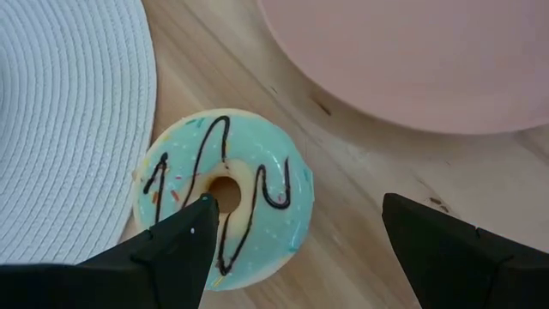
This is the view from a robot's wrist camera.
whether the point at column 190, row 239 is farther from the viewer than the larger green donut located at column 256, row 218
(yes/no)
No.
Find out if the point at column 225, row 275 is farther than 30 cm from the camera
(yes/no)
No.
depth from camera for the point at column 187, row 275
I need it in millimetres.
It's roughly 77 mm from the lens.
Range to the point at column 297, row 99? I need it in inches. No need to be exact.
I'd say 6 in.
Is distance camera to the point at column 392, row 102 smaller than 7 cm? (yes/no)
No.
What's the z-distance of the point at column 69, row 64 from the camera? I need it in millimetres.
The depth is 166 mm.
